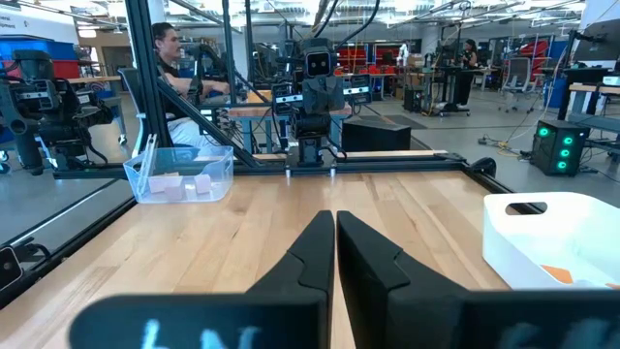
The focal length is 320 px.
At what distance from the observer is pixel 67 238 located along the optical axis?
0.499 m

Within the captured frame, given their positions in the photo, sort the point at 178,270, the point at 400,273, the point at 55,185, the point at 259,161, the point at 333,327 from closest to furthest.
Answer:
the point at 400,273, the point at 333,327, the point at 178,270, the point at 259,161, the point at 55,185

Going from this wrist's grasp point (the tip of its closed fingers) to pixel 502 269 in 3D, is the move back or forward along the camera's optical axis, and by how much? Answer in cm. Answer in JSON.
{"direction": "forward", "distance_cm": 27.1}

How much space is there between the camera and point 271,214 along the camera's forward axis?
0.565m

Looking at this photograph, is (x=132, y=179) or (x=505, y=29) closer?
(x=132, y=179)

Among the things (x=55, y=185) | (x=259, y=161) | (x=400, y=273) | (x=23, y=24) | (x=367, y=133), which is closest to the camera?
(x=400, y=273)

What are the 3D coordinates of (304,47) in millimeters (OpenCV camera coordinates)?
(-10, -247, 614)

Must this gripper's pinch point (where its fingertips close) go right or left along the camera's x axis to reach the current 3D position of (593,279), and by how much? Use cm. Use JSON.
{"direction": "right", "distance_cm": 33.0}

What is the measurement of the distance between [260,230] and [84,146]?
0.603 meters

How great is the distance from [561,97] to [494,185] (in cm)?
427.9

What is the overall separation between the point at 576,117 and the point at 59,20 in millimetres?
6256

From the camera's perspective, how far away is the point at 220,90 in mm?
2192

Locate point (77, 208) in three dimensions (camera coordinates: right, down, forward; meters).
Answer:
(-1.891, 0.284, 2.540)

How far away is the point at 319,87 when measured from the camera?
1.840 feet

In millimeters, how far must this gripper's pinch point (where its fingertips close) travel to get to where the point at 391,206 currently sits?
496

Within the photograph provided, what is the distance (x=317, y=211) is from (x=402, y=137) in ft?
6.937

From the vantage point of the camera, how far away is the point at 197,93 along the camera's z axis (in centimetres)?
206.6

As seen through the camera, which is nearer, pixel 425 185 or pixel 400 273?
pixel 400 273

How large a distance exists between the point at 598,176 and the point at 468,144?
1.318 metres

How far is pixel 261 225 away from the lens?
53.0 cm

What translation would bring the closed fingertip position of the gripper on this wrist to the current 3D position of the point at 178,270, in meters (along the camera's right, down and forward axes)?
(-0.185, 0.110, 0.307)

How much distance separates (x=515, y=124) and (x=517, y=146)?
3.659ft

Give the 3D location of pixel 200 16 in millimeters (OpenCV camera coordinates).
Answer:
(-1458, -2090, 4150)

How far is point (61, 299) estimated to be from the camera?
1.215 feet

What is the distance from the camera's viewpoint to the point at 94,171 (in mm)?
784

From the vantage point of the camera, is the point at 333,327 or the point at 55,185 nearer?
the point at 333,327

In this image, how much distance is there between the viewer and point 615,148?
3.098 m
